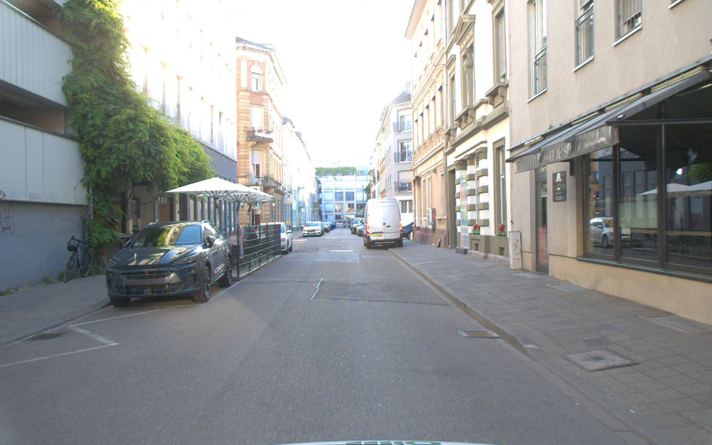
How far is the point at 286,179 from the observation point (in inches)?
2913

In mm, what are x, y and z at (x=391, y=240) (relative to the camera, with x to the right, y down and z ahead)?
(1606, 1131, 32392)

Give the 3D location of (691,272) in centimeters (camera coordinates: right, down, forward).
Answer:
(457, 70, 829)

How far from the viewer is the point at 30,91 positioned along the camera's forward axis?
538 inches

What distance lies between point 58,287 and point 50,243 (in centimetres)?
105

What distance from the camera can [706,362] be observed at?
20.2ft

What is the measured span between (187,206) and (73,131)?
1150cm

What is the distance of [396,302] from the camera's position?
39.4 ft

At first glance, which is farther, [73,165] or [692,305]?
[73,165]

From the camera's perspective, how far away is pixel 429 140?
3229 cm

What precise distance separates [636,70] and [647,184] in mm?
7957

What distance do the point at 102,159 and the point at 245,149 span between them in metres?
38.5

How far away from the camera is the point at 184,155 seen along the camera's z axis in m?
20.2

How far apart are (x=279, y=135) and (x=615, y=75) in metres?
57.0

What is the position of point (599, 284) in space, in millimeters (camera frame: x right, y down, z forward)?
(4414, 1164, 11144)

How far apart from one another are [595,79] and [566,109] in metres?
1.54

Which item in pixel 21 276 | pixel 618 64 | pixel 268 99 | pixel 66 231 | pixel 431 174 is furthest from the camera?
pixel 268 99

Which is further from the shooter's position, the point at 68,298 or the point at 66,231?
the point at 66,231

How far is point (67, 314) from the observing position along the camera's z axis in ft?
36.5

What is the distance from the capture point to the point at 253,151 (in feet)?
179

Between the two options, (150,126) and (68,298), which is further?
(150,126)

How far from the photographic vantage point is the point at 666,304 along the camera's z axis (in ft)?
28.7

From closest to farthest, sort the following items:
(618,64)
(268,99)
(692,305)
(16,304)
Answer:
1. (692,305)
2. (618,64)
3. (16,304)
4. (268,99)
